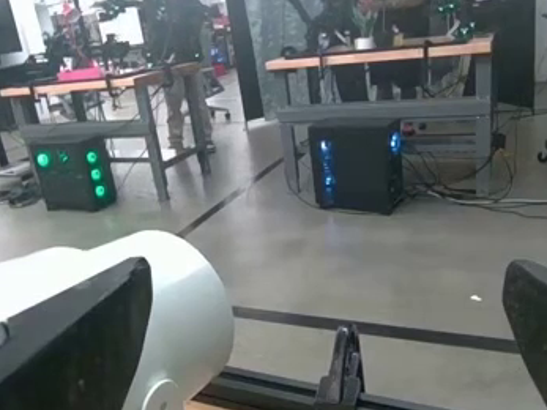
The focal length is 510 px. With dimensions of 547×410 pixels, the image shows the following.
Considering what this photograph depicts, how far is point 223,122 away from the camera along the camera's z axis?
5.154m

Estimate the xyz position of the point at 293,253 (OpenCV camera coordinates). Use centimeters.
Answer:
(10.0, 23.2, 246.5)

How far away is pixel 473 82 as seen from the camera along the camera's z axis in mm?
2690

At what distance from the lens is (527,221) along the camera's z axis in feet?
8.044

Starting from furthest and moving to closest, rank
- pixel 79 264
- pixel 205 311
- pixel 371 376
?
pixel 371 376 → pixel 205 311 → pixel 79 264

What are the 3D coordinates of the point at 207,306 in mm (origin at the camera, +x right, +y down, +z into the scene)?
(-31, 47, 237)

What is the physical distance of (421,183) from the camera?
298.8 cm

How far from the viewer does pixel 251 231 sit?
2.770 meters

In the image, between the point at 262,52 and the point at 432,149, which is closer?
the point at 432,149

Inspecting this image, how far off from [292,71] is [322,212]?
88.5 centimetres

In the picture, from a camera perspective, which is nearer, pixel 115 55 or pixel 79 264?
pixel 79 264

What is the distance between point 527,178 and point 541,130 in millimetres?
927

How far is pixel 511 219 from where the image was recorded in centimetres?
249.2

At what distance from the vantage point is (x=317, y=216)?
284.0 centimetres

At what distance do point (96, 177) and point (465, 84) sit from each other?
2.294 m

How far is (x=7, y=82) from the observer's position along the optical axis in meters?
3.485

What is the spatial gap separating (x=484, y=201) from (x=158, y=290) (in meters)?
2.776

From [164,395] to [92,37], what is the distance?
363.3cm

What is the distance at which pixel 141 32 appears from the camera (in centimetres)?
333.2

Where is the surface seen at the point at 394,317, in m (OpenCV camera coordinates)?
(0.448, 0.416, 1.868)

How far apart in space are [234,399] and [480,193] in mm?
2745

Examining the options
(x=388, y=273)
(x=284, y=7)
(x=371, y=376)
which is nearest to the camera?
(x=371, y=376)

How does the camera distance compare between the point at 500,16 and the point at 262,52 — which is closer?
the point at 500,16
